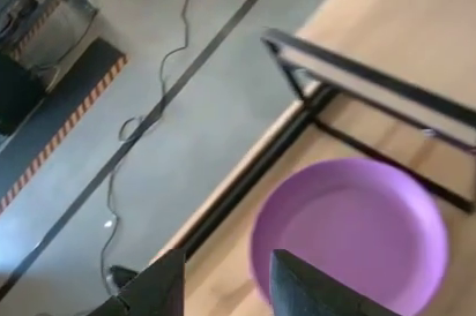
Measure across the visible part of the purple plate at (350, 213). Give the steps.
True size ≈ 19.3 cm
Opposite edges: (256, 222), (446, 245)
Size in pixels = √((446 − 256)² + (245 − 222)²) = 191 px
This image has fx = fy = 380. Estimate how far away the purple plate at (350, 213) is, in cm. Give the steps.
Depth = focal length × true size ÷ size in pixels = 380 × 19.3 ÷ 191 = 38.4 cm
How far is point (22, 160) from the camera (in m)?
2.528
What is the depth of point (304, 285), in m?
0.080
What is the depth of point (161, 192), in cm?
178.7
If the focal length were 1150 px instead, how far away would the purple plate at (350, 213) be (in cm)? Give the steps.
Depth = focal length × true size ÷ size in pixels = 1150 × 19.3 ÷ 191 = 116.2 cm
